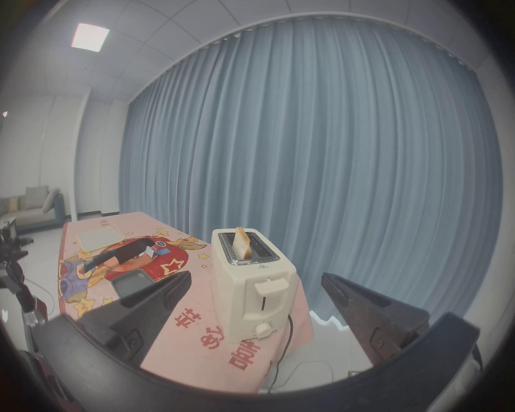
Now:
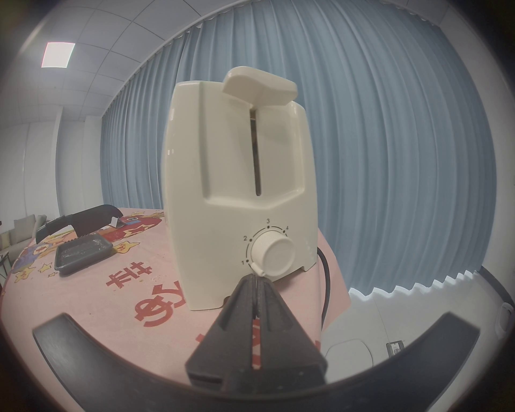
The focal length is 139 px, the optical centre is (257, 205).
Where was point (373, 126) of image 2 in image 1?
[384, 182]
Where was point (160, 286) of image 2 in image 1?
[209, 328]
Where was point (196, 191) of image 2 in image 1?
[240, 317]
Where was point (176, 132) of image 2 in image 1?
[235, 302]
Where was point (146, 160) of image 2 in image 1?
[168, 164]
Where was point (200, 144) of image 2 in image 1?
[244, 306]
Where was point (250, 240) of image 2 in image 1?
[256, 326]
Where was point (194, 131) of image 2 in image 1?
[242, 302]
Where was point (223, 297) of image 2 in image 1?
[242, 339]
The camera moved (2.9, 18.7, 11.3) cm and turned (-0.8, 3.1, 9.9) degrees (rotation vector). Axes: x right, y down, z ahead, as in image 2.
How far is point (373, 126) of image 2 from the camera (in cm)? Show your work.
Same point in image 1: (384, 182)
Lens distortion: too large to triangulate
Estimated depth ≈ 61.3 cm
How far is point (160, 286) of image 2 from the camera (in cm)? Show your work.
Same point in image 1: (209, 328)
Lens distortion: too large to triangulate
Estimated depth ≈ 10.7 cm
